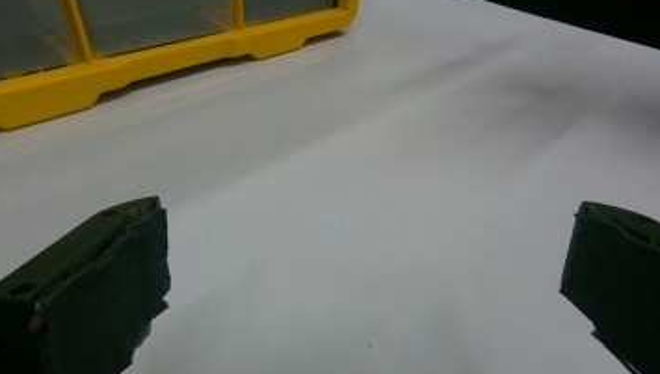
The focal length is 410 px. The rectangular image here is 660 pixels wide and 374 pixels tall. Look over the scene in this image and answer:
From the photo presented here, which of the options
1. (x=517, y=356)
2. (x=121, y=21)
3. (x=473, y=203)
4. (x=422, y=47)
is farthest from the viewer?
(x=422, y=47)

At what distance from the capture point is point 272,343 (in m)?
0.153

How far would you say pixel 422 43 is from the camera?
16.63 inches

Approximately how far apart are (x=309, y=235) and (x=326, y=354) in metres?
0.062

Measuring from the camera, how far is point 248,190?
0.221 metres

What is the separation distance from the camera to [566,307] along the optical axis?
0.178 meters

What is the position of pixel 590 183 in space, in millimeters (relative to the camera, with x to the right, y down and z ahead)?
(164, -2, 254)

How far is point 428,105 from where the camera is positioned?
1.038ft

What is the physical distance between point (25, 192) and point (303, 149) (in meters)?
0.152

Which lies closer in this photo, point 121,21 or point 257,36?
point 121,21

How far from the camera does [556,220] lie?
8.83 inches

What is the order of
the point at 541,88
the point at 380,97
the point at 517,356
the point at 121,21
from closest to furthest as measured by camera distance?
the point at 517,356 < the point at 121,21 < the point at 380,97 < the point at 541,88

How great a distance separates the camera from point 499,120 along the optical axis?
30.8 cm

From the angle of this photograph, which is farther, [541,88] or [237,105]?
[541,88]

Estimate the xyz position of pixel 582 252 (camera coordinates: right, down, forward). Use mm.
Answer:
(46, 12, 73)

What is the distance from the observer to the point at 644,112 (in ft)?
1.122

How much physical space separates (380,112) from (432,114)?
0.132 feet

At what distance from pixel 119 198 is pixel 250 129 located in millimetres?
94

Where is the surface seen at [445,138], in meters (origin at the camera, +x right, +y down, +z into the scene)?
(0.080, -0.033, 0.281)

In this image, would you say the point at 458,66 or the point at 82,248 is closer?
the point at 82,248

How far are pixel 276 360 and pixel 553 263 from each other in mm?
142

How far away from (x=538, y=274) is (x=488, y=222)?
37 millimetres

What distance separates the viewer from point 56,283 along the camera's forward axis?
0.199 ft
